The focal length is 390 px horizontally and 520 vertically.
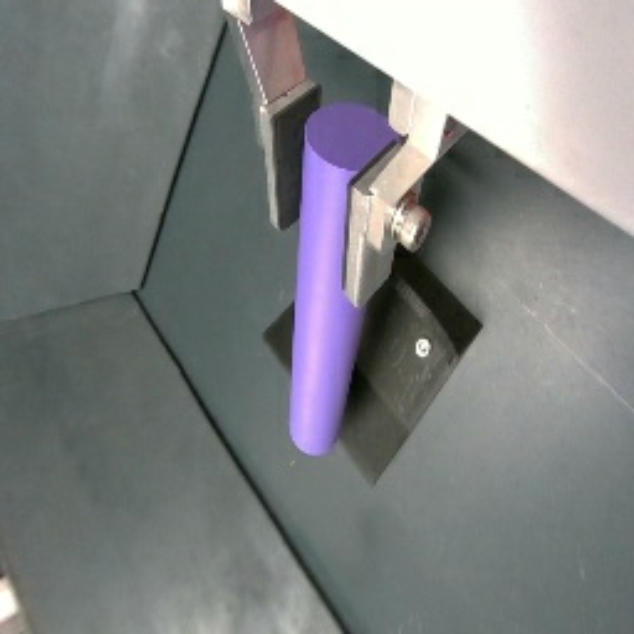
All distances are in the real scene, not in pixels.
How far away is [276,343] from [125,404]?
0.669ft

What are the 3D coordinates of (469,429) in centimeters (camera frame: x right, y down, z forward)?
(11.0, 5.9, 26.6)

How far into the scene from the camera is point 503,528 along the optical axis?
26.0 cm

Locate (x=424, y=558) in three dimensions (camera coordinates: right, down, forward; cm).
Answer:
(8.8, 13.8, 29.3)

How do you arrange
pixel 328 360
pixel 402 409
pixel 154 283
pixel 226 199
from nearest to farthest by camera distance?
pixel 328 360 < pixel 402 409 < pixel 226 199 < pixel 154 283

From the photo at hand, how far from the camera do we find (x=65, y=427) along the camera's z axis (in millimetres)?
399

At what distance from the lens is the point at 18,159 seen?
1.224 feet

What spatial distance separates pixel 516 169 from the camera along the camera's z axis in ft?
0.77

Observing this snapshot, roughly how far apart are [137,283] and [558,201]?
0.40 meters

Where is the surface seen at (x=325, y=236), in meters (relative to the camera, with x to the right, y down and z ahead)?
(0.006, -0.021, 0.135)

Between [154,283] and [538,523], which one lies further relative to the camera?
[154,283]

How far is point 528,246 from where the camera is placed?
23.6 centimetres

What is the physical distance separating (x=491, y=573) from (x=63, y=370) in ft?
1.43

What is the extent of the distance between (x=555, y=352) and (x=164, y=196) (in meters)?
0.36

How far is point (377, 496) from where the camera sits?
0.31 m

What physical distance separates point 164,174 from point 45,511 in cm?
27.2

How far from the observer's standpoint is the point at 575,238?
8.80 inches

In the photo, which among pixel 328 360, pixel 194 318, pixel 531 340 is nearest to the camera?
pixel 328 360

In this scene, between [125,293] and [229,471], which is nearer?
[229,471]

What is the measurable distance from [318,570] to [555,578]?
18.9 cm

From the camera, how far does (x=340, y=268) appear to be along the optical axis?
0.472 ft

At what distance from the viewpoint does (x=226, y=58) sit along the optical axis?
345 mm
